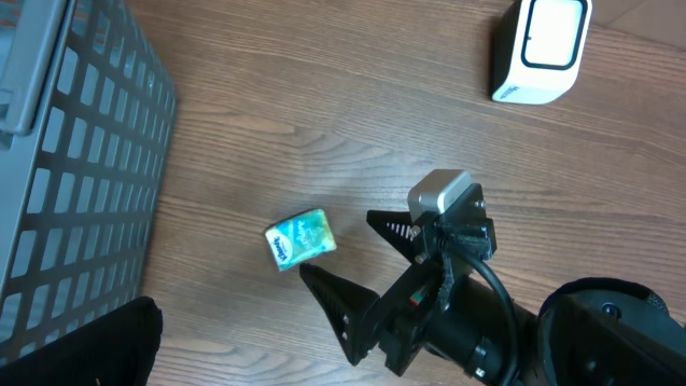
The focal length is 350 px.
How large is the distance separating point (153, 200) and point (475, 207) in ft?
1.159

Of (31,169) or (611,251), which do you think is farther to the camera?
(611,251)

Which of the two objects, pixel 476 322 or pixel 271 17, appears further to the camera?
pixel 271 17

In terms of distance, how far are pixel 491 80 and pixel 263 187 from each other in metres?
0.343

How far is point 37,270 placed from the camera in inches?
8.34

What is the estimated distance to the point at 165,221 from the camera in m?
0.432

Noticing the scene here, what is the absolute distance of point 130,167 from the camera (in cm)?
31.4

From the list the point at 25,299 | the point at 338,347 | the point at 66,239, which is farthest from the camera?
the point at 338,347

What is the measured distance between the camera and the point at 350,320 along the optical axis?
0.221 m

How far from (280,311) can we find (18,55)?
0.355m

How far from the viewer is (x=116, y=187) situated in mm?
295

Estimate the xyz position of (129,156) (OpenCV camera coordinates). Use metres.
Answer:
(-0.188, -0.032, 0.307)

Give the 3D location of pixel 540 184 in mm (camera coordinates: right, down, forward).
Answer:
(272, -11, 479)

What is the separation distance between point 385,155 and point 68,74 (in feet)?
1.103

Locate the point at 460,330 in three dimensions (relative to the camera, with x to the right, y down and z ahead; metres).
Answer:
(0.073, 0.086, 0.216)

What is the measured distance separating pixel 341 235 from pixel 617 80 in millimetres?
459

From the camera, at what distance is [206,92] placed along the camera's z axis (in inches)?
17.57

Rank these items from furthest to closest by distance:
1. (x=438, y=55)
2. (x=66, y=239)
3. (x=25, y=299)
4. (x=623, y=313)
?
(x=438, y=55) → (x=66, y=239) → (x=25, y=299) → (x=623, y=313)

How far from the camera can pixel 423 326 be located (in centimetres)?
22.1

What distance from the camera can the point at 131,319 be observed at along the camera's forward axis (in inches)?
3.36

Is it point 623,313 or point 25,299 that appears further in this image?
point 25,299

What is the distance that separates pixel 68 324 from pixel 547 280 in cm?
52.9

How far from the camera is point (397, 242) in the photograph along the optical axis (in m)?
0.321
